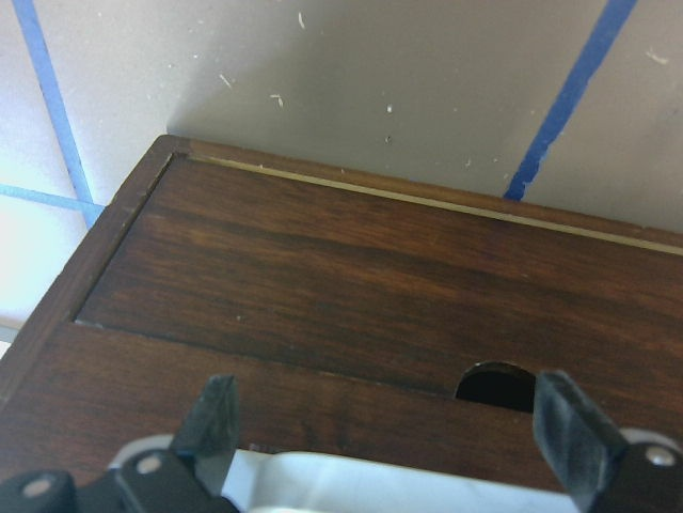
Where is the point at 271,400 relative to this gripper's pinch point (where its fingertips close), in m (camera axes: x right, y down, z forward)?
(-0.038, 0.010, 0.008)

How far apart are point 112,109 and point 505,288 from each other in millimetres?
208

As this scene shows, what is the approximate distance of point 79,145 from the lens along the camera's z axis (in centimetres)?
27.1

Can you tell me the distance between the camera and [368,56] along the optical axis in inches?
8.27

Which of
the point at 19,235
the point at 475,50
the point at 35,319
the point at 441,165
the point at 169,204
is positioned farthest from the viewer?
the point at 19,235

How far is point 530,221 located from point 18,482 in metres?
0.221

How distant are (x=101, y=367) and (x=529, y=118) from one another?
0.197 metres

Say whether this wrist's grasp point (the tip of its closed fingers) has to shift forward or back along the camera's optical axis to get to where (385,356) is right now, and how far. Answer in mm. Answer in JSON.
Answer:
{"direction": "forward", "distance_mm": 26}

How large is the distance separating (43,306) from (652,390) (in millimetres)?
228

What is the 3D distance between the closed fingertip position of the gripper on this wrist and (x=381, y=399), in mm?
16

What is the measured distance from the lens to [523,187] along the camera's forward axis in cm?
24.9

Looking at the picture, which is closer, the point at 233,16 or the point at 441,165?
the point at 233,16

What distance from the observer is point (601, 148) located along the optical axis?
22.6 centimetres

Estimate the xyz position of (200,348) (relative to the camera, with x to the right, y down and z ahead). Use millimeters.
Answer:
(-53, 33, 177)

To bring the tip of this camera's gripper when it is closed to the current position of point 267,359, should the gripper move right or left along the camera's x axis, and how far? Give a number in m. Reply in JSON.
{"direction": "left", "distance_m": 0.041}

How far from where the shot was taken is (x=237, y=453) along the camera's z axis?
16.1 cm

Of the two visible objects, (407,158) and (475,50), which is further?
(407,158)

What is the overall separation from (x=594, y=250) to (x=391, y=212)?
9.8 cm

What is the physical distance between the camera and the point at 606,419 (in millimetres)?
113

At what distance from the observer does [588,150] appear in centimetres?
22.8

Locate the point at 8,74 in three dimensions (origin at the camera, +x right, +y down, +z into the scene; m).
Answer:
(-0.168, -0.089, 0.244)

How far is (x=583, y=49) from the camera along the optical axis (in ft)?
0.640

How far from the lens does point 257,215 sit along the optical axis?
22.5 centimetres

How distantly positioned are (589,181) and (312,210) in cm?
13.4

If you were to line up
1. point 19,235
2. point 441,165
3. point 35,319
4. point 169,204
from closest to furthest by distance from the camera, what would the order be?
point 35,319 → point 169,204 → point 441,165 → point 19,235

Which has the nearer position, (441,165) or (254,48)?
(254,48)

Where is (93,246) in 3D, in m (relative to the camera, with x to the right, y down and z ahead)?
(-0.103, -0.003, 0.201)
